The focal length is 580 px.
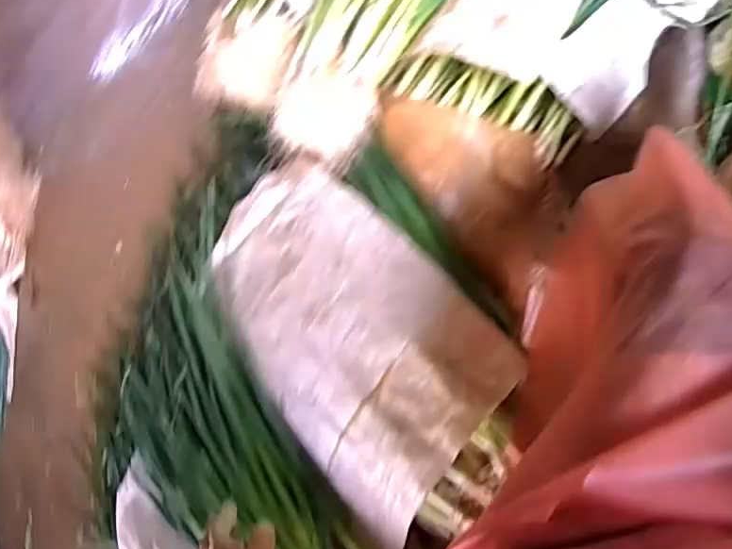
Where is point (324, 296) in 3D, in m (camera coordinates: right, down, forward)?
(-0.057, 0.031, 0.797)

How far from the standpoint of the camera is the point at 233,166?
1.137m

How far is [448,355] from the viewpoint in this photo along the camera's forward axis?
694 mm

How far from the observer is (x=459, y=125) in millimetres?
839

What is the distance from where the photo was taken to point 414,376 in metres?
0.692

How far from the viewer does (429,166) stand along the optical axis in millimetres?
854

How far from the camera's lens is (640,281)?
0.438 metres

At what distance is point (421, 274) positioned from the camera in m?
0.762

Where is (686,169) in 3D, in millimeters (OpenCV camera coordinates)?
(291, -94, 466)

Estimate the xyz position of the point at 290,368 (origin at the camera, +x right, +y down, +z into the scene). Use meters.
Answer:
(-0.109, 0.128, 0.792)

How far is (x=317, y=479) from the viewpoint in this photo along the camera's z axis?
0.750 m

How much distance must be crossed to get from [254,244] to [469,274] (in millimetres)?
343

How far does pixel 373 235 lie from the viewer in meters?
0.815

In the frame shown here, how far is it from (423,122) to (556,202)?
0.241 meters
